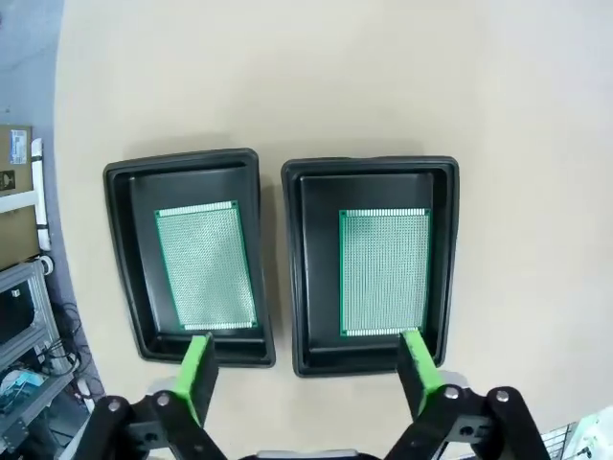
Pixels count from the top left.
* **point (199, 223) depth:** 29 cm
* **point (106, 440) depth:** 8 cm
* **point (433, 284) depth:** 29 cm
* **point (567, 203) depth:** 28 cm
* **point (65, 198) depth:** 30 cm
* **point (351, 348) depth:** 32 cm
